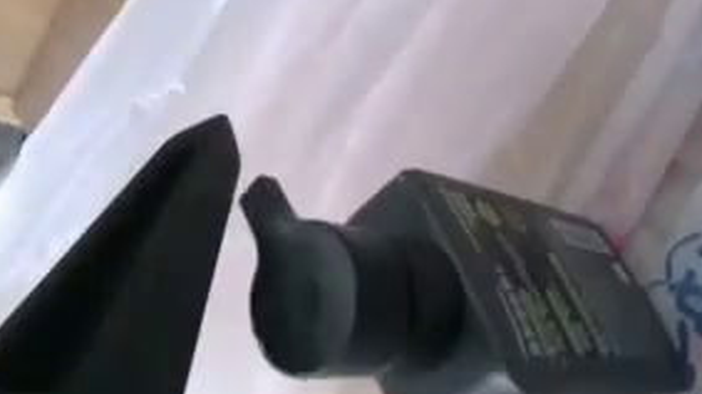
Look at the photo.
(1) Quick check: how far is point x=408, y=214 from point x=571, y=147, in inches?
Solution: about 3.6 in
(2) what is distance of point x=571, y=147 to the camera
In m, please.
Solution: about 0.251 m
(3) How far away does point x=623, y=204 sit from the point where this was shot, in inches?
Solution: about 9.4 in
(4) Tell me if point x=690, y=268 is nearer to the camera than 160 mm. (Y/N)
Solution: N
